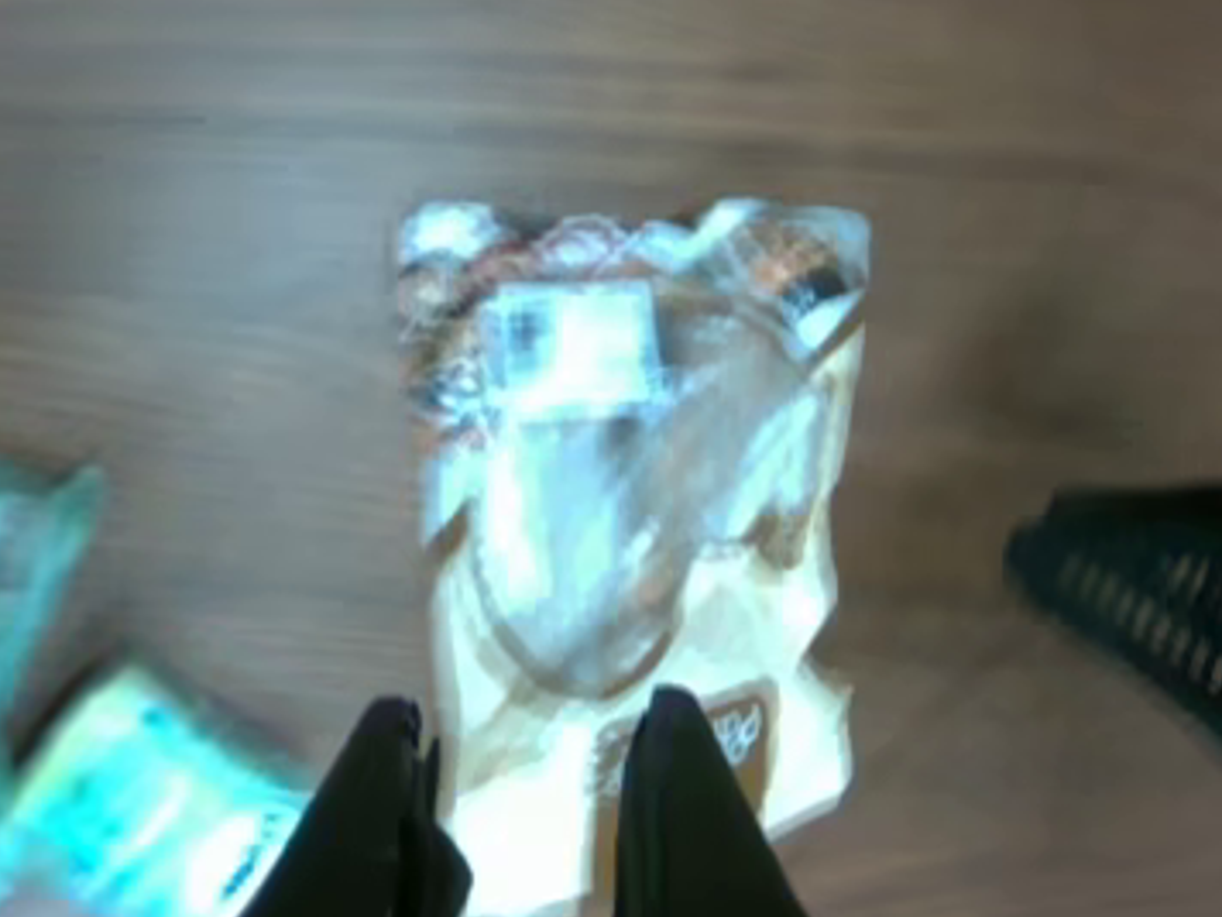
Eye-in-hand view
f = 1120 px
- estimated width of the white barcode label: 55 mm
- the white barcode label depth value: 358 mm
